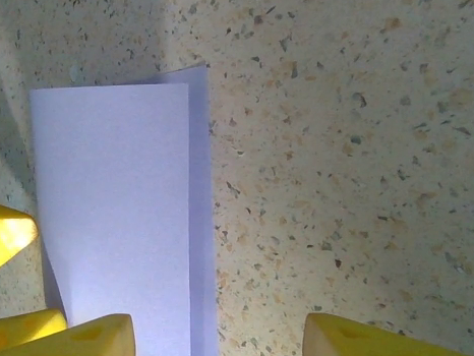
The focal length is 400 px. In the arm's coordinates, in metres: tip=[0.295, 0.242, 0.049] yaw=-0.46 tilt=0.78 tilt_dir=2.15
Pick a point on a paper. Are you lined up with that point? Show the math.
Paper: at (119, 243)
Spot straight below the gripper: (302, 287)
Error right in the picture: about -0.079 m
Error up in the picture: about 0.004 m
Picture right, in the arm's axes = (cos(yaw), sin(yaw)) = (cos(-0.46), sin(-0.46)) = (0.896, -0.444)
Picture up, in the arm's axes = (-sin(yaw), cos(yaw)) = (0.444, 0.896)
Move = error right * picture right + error up * picture up = -0.079 * (0.896, -0.444) + 0.004 * (0.444, 0.896) = (-0.069, 0.039) m
Goal = tip + move = (0.295, 0.242) + (-0.069, 0.039) = (0.226, 0.281) m
Distance to move = sqrt((-0.069)^2 + 0.039^2) = 0.079 m
Lined up (within 0.02 m)? 0.079 >= 0.02, so no
